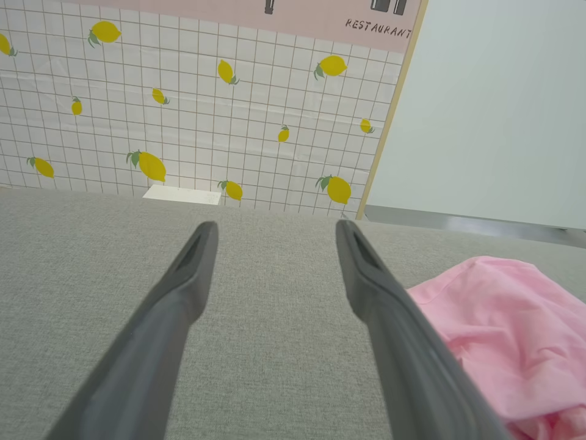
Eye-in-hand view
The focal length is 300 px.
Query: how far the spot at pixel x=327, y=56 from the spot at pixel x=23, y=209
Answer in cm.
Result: 72.6 cm
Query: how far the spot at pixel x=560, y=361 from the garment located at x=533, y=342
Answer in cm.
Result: 2.0 cm
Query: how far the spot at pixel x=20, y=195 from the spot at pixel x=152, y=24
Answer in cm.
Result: 54.3 cm
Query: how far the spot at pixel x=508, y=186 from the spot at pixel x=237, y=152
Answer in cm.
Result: 104.1 cm
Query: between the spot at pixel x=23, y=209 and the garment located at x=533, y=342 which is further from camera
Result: the spot at pixel x=23, y=209
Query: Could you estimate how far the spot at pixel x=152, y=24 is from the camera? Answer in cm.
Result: 67.0 cm
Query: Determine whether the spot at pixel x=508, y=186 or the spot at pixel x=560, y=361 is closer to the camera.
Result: the spot at pixel x=560, y=361
